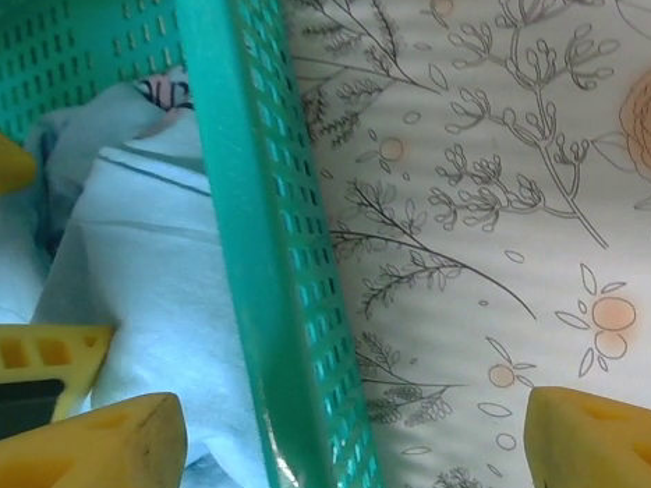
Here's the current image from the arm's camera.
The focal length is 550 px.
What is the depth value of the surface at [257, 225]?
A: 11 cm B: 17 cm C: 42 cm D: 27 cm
A
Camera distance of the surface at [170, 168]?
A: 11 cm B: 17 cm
B
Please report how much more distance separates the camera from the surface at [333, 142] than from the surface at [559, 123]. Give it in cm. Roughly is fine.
4 cm
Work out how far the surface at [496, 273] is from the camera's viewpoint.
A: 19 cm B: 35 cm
A
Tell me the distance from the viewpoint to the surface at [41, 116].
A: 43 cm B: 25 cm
B
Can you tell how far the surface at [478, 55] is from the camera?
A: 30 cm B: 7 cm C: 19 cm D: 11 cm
C
